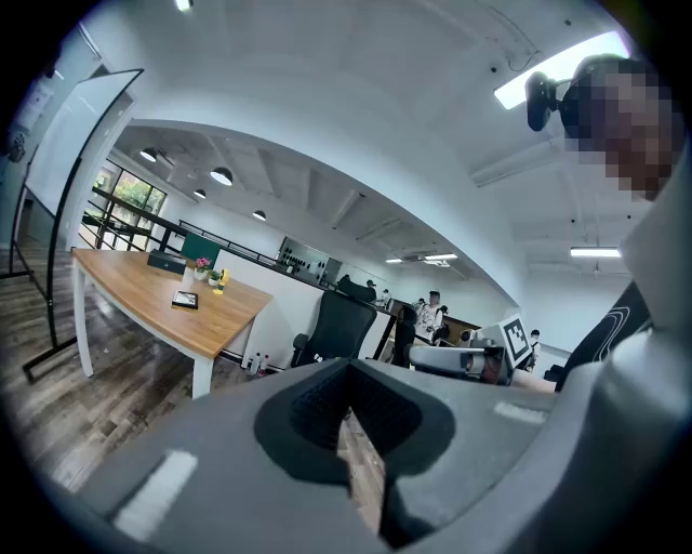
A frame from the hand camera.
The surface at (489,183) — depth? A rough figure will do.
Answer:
The surface at (489,183) has a depth from the camera of 1.9 metres.
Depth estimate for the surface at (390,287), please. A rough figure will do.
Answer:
The surface at (390,287) appears at a camera distance of 6.8 metres.
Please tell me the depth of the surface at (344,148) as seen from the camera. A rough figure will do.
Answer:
The z-distance from the camera to the surface at (344,148) is 1.5 metres.
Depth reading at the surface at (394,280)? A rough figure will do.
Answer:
Along the camera's viewing axis, the surface at (394,280) is 6.8 metres out.
